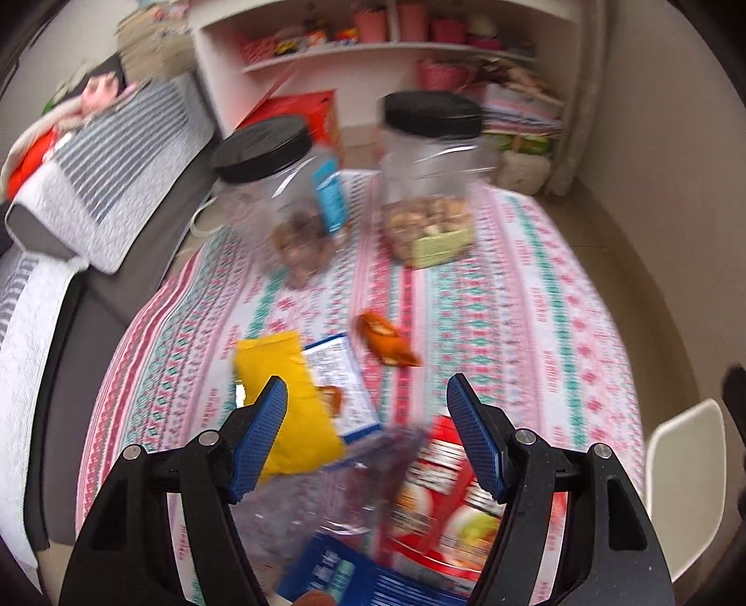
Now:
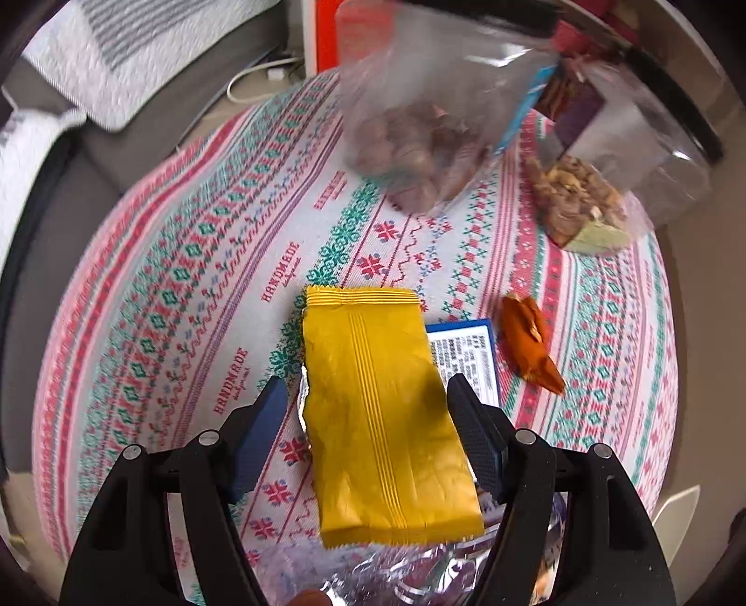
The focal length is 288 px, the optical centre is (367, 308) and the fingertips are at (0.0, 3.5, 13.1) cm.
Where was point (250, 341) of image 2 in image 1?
[217, 383]
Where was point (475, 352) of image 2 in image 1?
[337, 353]
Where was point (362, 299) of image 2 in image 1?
[266, 341]
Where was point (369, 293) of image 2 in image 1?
[271, 338]
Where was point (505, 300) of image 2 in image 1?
[359, 318]
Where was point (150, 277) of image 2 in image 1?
[159, 362]
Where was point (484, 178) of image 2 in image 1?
[347, 247]
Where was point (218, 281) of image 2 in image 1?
[198, 355]
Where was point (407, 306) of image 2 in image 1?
[291, 339]
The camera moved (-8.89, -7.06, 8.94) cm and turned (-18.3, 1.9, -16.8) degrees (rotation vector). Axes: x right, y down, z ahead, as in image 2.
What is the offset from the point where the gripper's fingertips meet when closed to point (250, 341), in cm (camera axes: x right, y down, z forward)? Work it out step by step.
In image 1: (217, 383)
Lens distortion: noticeable, but triangulation still works here
Corrected for the turn = (217, 383) rotated by (18.3, -1.9, 16.8) degrees = (204, 243)
Shift in y = 243 − 341 = -98 px
Pixels from centre = 243 − 308 = -65 px
Depth = (focal length × move down − pixels from centre × move ahead) ÷ shift = (288 × (-7.06) − (-65) × 8.94) ÷ (-98) = (-2033.28 − (-581.1)) ÷ (-98) = -1452.18 ÷ (-98) = 14.8 cm
Right of the camera ≈ -6.4 cm
Down from the camera ≈ 1.8 cm
From the fingertips = (right, down, depth) − fingertips = (-6.4, 1.8, 14.8) − (0.0, 3.5, 13.1) = (-6.4, -1.7, 1.7) cm
Would the fingertips close on that exact spot? no
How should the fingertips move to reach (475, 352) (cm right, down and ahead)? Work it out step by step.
In image 1: (337, 353)
Lens distortion: small
Corrected for the turn = (337, 353) rotated by (18.3, -1.9, 16.8) degrees = (329, 249)
Shift in x = 329 − 475 = -146 px
Pixels from centre = 329 − 367 = -38 px
Depth = (focal length × move right − pixels from centre × move ahead) ÷ shift = (288 × (-8.89) − (-38) × 8.94) ÷ (-146) = (-2560.32 − (-339.72)) ÷ (-146) = -2220.6 ÷ (-146) = 15.2 cm
Right of the camera ≈ 6.0 cm
Down from the camera ≈ 2.5 cm
From the fingertips = (right, down, depth) − fingertips = (6.0, 2.5, 15.2) − (0.0, 3.5, 13.1) = (6.0, -1.0, 2.1) cm
Would the fingertips close on that exact spot? no
